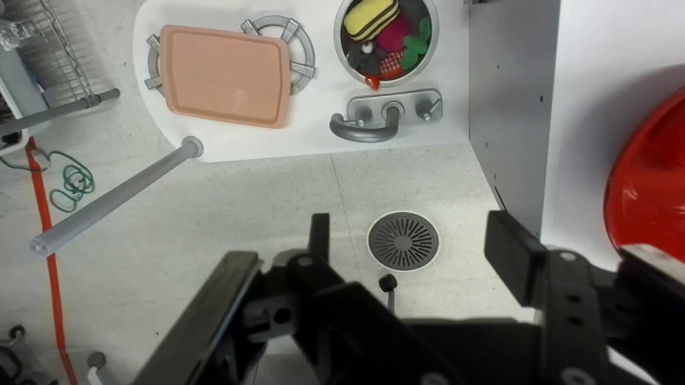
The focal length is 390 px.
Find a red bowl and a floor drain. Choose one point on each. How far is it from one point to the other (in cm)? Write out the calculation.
Red bowl: pixel (645, 186), depth: about 26.4 cm
Floor drain: pixel (403, 234), depth: about 131.9 cm
Offset in the image plane: about 14.6 cm
Depth offset = 131.9 - 26.4 = 105.5 cm
Distance = sqrt(offset in the image plane^2 + depth offset^2) = sqrt(14.6^2 + 105.5^2) = 106.5 cm
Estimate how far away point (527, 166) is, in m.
0.329
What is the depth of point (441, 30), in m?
0.617
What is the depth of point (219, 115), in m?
0.710
